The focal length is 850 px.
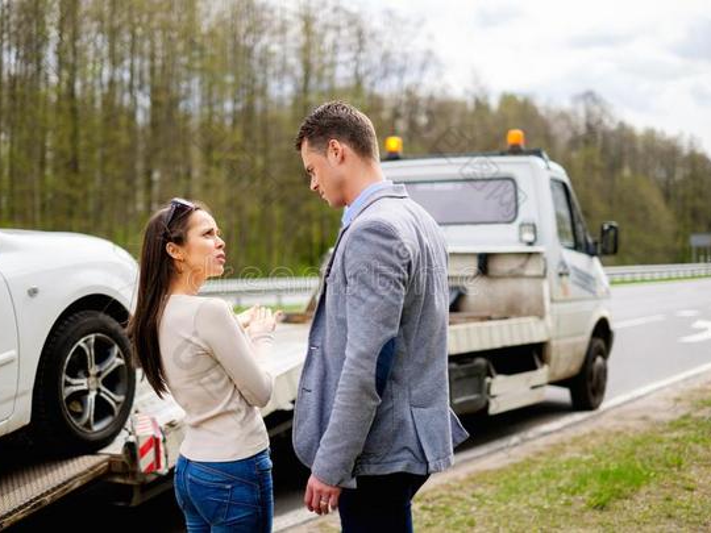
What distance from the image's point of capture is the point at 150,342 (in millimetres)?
2685

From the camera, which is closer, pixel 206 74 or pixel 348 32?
pixel 206 74

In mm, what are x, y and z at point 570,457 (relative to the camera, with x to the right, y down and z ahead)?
(1570, 1393, 6239)

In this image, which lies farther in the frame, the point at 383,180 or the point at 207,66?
the point at 207,66

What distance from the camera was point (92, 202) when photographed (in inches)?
749

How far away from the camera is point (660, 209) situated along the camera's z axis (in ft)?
138

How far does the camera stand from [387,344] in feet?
7.58

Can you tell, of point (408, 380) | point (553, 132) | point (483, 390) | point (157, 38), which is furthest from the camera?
point (553, 132)

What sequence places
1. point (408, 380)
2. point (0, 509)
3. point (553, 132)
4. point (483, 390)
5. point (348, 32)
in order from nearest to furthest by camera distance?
point (408, 380) < point (0, 509) < point (483, 390) < point (348, 32) < point (553, 132)

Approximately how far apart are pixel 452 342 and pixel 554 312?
171cm

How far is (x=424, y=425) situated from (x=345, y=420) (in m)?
0.25

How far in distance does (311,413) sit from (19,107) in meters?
14.6

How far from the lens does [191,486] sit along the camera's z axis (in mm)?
2630

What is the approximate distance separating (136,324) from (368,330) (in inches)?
33.6

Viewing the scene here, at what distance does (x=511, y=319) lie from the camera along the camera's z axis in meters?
7.51

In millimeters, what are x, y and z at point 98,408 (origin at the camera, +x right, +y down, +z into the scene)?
(-1412, 780, 4648)

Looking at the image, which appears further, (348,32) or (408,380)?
(348,32)

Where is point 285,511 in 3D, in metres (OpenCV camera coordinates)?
(-0.46, 1.60, 5.56)

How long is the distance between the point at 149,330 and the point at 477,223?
5.80 meters

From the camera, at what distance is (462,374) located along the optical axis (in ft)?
22.6

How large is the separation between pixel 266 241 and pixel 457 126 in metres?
8.03

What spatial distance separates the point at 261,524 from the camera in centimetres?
264

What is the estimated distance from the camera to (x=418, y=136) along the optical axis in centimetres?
2851
